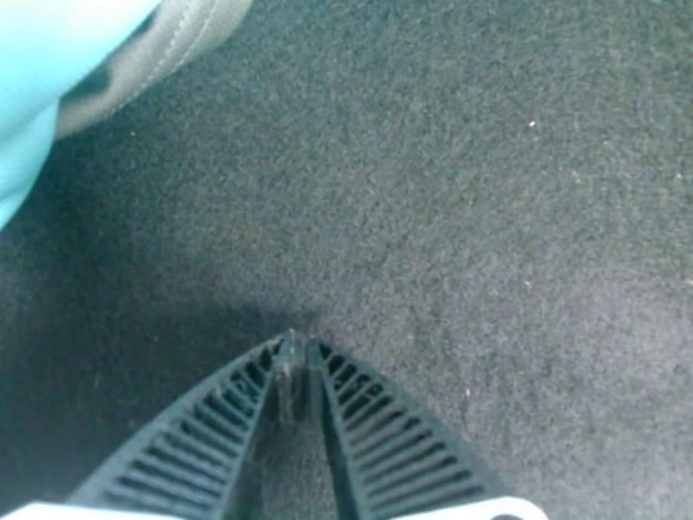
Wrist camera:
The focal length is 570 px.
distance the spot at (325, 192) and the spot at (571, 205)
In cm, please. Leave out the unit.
6.3
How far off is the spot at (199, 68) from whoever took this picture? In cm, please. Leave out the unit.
16.0
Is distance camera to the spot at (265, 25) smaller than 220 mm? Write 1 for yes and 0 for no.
1
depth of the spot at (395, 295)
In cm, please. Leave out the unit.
14.9
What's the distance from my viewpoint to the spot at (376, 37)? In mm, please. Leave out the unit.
159
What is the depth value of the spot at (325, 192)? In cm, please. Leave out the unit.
15.4
